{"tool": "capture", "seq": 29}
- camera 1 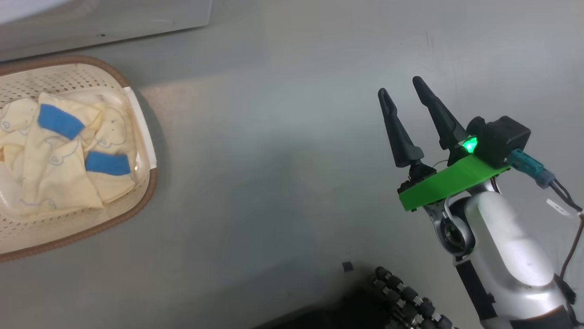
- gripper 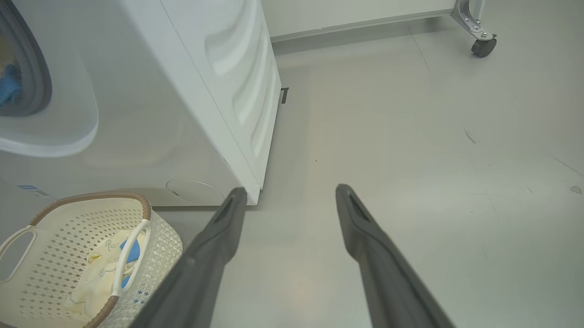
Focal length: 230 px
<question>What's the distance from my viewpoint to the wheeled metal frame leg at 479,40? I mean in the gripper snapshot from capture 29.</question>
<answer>about 62.2 cm</answer>
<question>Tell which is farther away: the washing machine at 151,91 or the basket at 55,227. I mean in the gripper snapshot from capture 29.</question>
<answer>the basket</answer>
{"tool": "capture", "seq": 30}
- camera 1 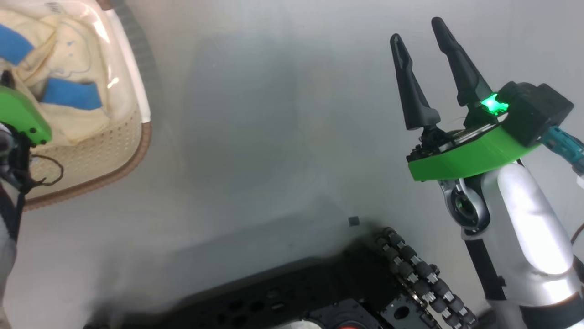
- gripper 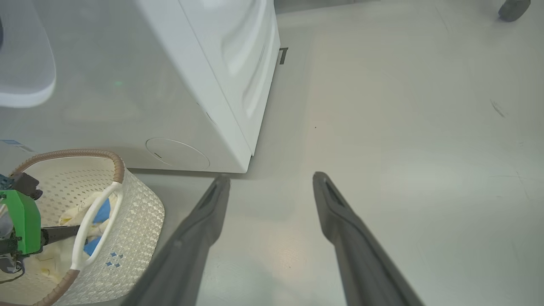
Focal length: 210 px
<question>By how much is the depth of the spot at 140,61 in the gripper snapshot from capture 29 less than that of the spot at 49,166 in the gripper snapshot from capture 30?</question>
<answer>16.5 cm</answer>
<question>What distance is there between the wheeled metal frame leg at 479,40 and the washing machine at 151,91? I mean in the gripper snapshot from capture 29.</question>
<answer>about 84.1 cm</answer>
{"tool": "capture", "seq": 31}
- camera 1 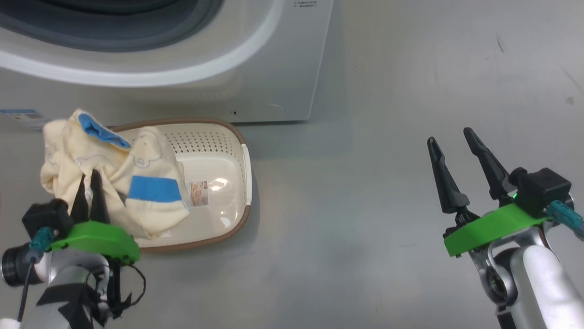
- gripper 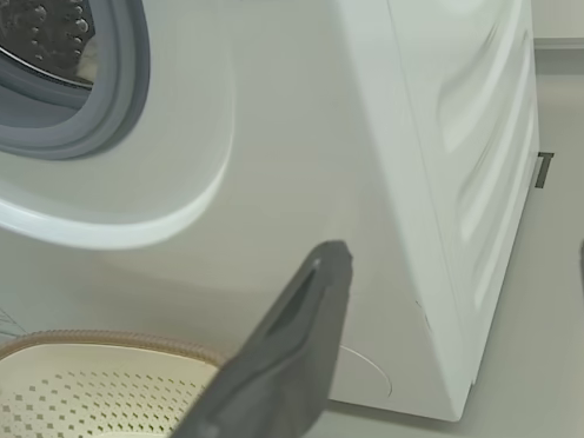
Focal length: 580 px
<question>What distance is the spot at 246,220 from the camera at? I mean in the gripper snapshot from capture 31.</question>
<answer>about 42.7 cm</answer>
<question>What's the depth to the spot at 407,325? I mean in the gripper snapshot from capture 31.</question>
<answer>about 43.8 cm</answer>
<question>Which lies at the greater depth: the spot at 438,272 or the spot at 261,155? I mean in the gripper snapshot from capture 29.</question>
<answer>the spot at 261,155</answer>
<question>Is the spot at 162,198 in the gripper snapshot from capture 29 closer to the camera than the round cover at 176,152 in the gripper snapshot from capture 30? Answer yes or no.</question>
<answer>no</answer>
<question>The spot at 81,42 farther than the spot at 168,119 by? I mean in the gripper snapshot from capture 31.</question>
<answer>about 21.5 cm</answer>
